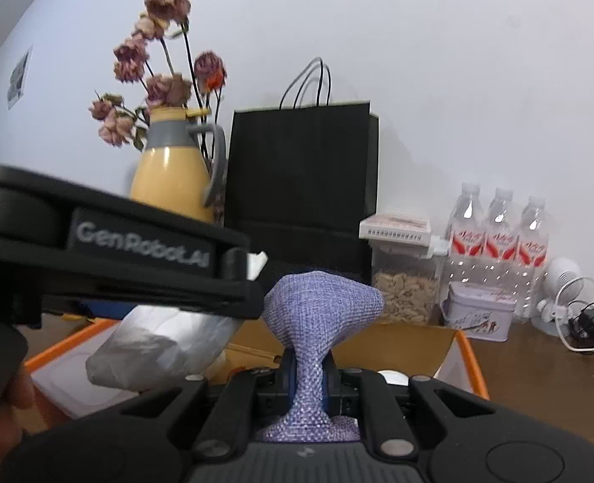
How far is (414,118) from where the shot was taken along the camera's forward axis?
0.503m

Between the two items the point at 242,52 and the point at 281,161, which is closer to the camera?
the point at 281,161

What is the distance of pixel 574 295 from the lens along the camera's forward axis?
37.3cm

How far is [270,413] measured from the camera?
0.278 feet

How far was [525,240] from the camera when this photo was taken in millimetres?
420

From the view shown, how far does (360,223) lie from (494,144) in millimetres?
303

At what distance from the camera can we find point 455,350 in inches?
9.89

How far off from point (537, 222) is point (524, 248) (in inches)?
2.23

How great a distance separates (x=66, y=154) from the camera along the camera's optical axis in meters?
0.924

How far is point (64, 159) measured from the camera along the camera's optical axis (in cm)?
93.3

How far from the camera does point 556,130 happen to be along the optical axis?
39.7cm

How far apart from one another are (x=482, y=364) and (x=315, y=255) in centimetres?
29.6

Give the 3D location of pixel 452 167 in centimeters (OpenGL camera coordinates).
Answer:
(27.0, 13.7, -49.2)

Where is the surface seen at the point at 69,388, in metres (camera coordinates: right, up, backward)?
(-0.150, -0.089, -0.146)

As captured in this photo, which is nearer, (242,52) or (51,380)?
(51,380)

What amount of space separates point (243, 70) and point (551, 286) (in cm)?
73.2

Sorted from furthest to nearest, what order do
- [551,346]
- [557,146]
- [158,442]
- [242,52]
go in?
1. [242,52]
2. [557,146]
3. [551,346]
4. [158,442]
